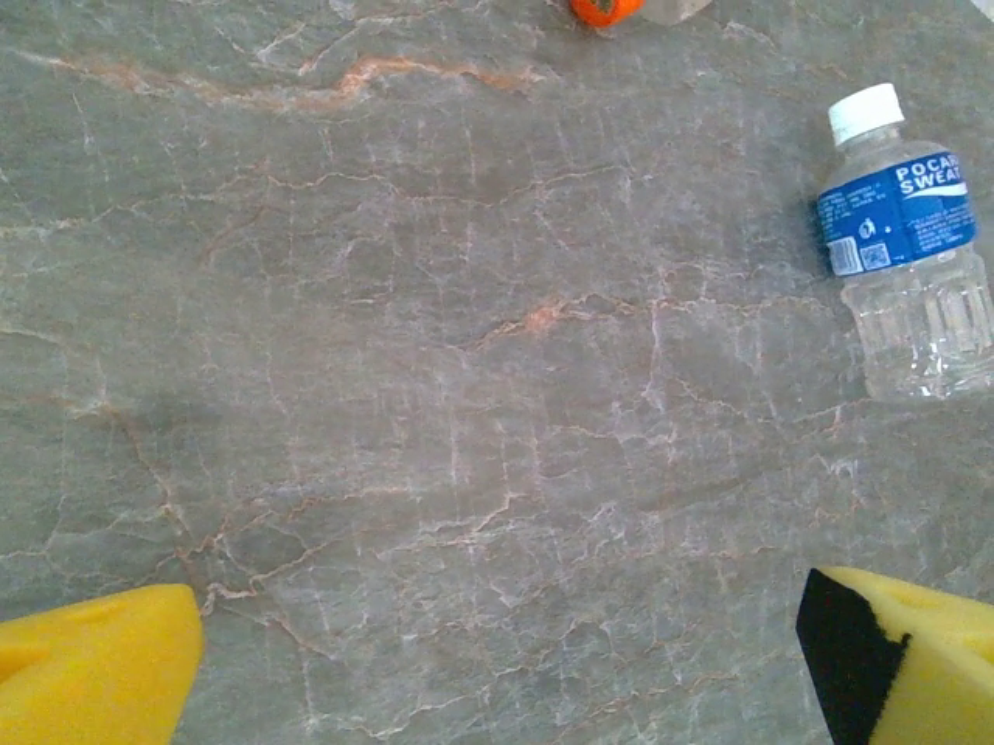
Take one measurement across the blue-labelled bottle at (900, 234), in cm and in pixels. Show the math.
Actual size: about 16.1 cm
Opposite edges: (863, 91), (944, 398)
Apparent size = sqrt((944 - 863)^2 + (398 - 91)^2) = 318 px
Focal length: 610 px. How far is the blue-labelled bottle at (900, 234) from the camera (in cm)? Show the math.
Distance from the camera = focal length * actual size / apparent size = 610 * 16.1 / 318 = 30.9 cm
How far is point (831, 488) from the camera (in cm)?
32.7
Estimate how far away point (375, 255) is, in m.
0.219
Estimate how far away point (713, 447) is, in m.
0.289
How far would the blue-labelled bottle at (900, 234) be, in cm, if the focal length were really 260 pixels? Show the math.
Distance from the camera = focal length * actual size / apparent size = 260 * 16.1 / 318 = 13.2 cm
